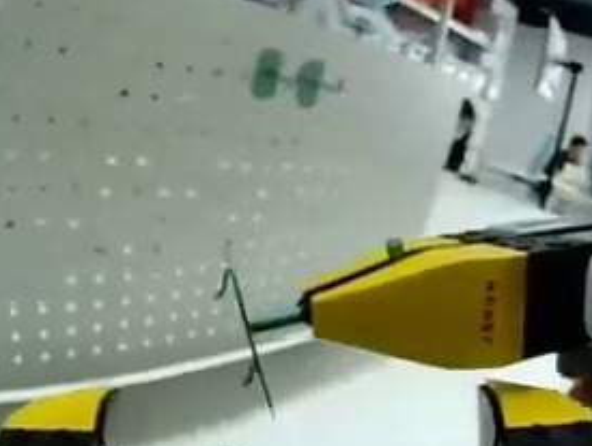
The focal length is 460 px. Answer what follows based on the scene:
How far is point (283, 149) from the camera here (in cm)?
43.3

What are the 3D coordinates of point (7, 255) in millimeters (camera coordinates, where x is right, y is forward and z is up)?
(-219, 300, -30)

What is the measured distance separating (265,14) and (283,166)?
148mm

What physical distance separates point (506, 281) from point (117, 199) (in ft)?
1.038

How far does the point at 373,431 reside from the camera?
44.5cm

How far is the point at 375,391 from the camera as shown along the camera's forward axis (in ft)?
1.684

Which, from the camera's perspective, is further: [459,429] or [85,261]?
[459,429]

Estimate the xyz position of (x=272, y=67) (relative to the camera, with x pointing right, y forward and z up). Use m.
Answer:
(-0.021, 0.386, 0.136)

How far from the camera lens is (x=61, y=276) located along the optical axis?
33.8 centimetres

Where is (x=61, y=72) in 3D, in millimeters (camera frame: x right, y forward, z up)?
(-163, 275, 101)

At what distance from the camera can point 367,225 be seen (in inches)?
22.47

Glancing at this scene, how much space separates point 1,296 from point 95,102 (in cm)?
17.3

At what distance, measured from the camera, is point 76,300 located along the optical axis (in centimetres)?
35.5

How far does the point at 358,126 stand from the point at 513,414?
0.426 m

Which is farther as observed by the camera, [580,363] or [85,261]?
[85,261]

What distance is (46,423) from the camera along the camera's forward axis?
0.288ft

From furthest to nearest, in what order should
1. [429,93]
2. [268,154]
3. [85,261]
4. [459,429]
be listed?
1. [429,93]
2. [459,429]
3. [268,154]
4. [85,261]

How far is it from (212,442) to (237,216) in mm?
216

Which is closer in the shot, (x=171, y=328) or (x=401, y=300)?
(x=401, y=300)

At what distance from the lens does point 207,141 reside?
1.235 feet

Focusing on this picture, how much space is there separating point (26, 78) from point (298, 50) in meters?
0.238

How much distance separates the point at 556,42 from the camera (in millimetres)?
1907

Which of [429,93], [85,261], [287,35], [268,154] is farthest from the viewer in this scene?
[429,93]
